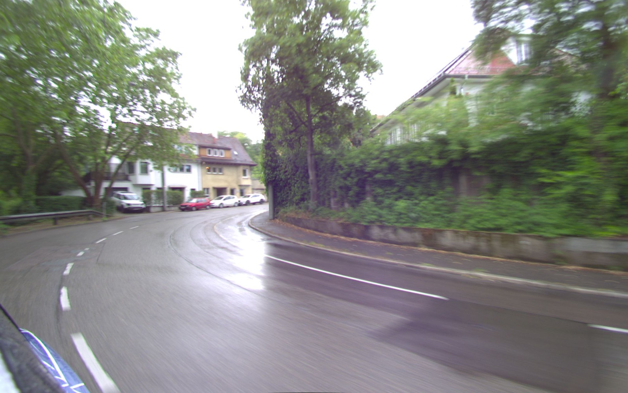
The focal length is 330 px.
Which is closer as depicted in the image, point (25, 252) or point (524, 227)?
point (524, 227)

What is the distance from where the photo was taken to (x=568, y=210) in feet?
23.4

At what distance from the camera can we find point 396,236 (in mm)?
9974

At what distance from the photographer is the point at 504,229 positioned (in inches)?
310

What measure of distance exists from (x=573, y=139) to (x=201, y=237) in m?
13.5

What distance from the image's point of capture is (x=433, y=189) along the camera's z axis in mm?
10091

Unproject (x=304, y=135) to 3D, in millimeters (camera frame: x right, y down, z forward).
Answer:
(-268, -2992, 16809)

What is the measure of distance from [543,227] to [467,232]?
1635 millimetres

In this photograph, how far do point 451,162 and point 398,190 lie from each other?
78.0 inches

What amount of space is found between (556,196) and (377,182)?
5.07 meters

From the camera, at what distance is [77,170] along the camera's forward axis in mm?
33021

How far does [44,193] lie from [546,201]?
38.0m

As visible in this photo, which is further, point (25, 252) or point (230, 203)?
point (230, 203)

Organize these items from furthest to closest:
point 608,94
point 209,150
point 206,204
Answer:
point 209,150 → point 206,204 → point 608,94

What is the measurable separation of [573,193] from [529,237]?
1258 millimetres

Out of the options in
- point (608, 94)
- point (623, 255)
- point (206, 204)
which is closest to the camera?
point (623, 255)

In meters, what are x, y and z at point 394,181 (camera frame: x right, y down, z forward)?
(2.87, -0.46, 10.94)

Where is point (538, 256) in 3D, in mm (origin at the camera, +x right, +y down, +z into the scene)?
(5146, 1325, 7325)

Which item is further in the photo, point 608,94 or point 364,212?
point 364,212

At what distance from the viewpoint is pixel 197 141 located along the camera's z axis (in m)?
47.0

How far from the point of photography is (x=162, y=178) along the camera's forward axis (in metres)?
35.8

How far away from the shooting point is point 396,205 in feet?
34.2

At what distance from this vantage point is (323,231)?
42.9 feet
